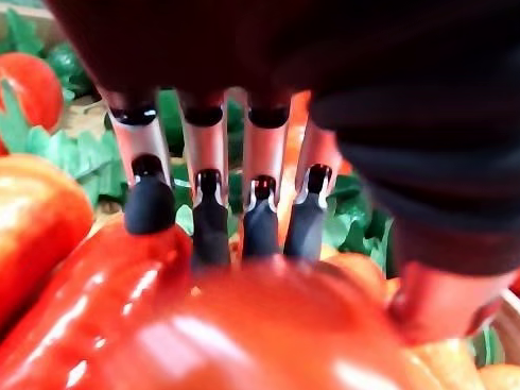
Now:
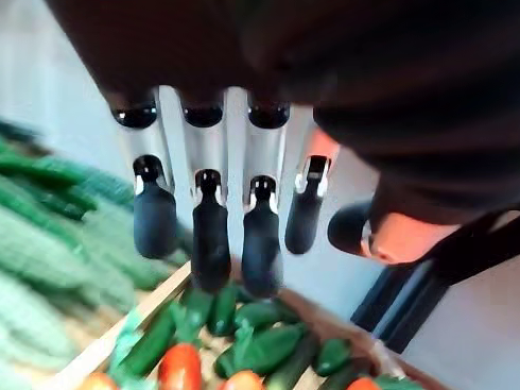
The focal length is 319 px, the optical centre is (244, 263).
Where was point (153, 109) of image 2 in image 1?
on the gripper
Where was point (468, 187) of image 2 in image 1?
on the gripper
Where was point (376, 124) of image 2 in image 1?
on the gripper
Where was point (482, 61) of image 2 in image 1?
on the gripper
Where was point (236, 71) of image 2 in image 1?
on the gripper
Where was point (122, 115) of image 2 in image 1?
on the gripper
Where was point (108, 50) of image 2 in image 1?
on the gripper
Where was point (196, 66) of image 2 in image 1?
on the gripper
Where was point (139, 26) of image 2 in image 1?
on the gripper
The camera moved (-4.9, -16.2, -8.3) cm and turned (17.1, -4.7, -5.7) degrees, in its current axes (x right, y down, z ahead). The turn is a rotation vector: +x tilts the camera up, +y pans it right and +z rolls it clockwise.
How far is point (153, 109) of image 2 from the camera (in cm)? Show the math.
Same point in image 1: it moves with the camera, so can't triangulate
Estimated depth ≈ 11.2 cm
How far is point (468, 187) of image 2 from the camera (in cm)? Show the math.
Same point in image 1: it moves with the camera, so can't triangulate
Estimated depth ≈ 6.8 cm
